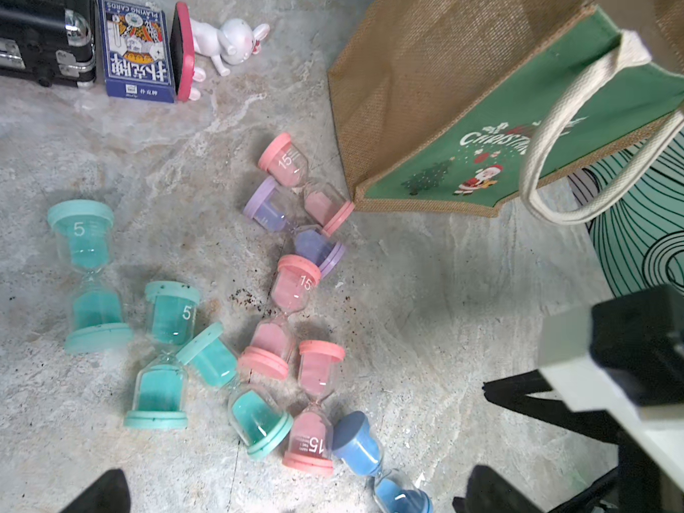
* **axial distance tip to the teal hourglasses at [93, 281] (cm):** 16.9
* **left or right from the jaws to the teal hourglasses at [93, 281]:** left
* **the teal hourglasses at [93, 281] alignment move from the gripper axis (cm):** left: 15.4; down: 2.5
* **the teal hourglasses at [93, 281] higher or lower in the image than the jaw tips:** higher
